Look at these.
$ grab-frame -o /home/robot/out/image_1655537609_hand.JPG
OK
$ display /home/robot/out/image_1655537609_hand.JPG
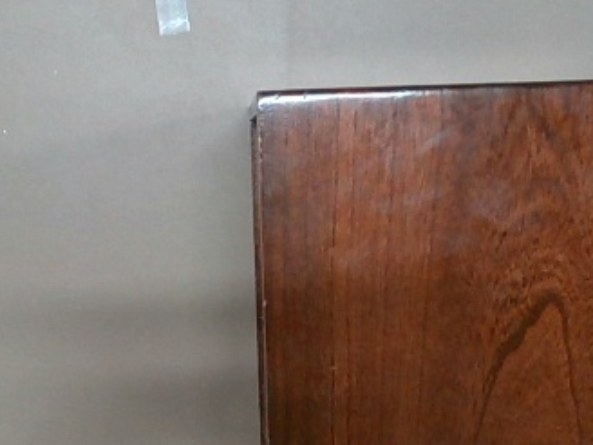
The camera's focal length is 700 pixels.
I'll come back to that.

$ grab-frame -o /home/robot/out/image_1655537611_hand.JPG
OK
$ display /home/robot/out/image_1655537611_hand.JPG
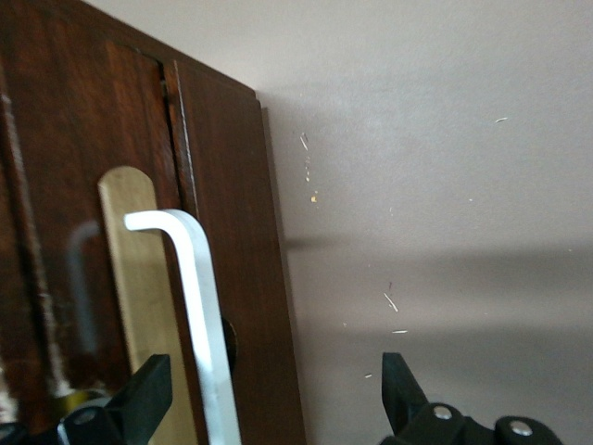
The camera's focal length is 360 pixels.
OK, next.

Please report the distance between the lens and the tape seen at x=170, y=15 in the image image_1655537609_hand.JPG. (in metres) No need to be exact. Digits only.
0.56

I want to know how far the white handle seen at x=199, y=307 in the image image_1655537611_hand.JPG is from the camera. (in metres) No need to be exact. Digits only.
0.15

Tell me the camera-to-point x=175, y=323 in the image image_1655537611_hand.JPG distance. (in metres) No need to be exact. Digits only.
0.17

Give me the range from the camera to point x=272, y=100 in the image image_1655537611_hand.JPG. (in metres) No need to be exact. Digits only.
0.29

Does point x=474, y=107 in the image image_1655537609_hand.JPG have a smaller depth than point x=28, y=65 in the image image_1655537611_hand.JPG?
no

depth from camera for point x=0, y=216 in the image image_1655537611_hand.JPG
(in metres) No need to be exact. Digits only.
0.12

